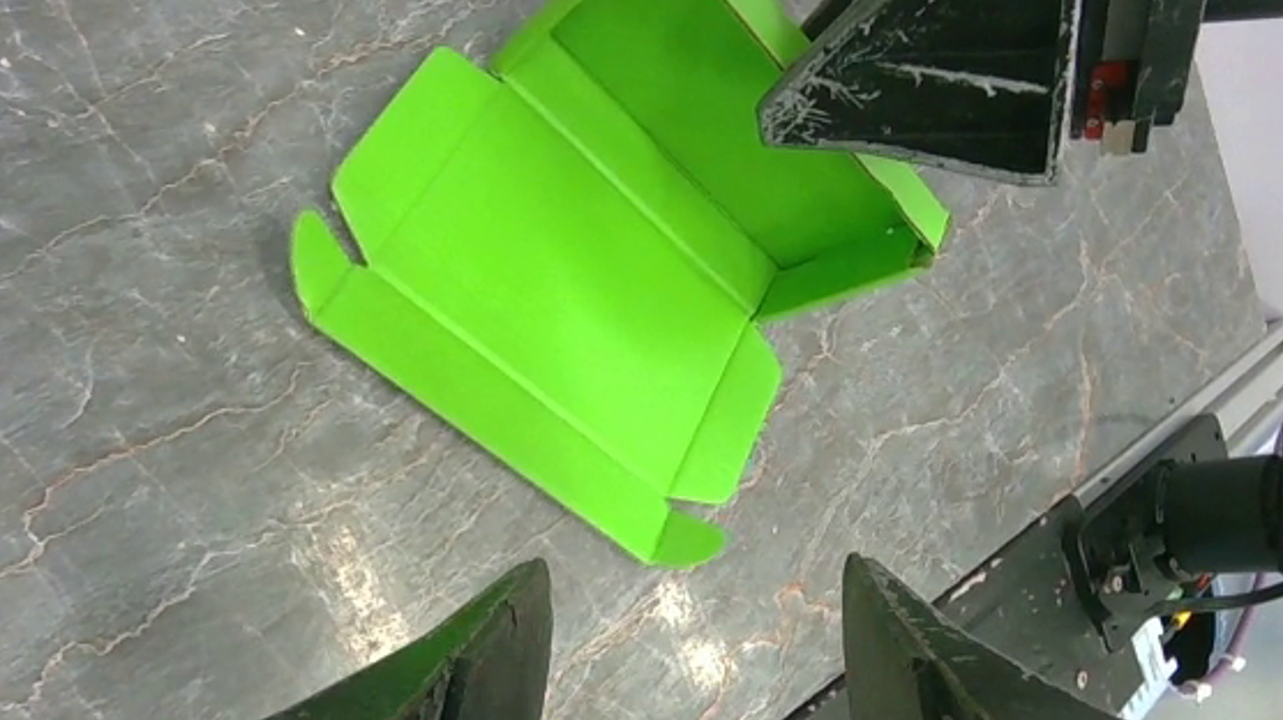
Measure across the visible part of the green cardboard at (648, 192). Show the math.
True span ≈ 14.3 cm
Opposite edges: (471, 436), (781, 11)
Span in the image = √((781 − 471)² + (436 − 11)²) = 526 px
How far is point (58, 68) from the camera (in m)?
0.207
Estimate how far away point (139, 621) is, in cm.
20.5
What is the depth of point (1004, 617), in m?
0.415
